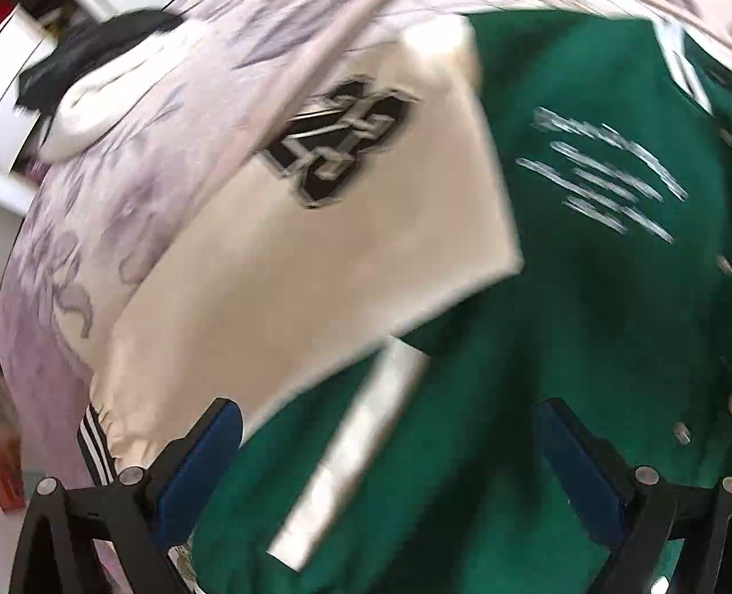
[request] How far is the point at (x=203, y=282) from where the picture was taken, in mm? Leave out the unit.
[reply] 229
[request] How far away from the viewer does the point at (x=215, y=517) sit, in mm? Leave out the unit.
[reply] 171
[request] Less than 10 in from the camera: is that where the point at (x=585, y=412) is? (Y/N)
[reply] Y
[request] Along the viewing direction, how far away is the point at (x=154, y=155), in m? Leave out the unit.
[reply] 0.315
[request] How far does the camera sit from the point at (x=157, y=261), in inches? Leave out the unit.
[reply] 10.4
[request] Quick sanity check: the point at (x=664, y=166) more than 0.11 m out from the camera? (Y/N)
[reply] Y
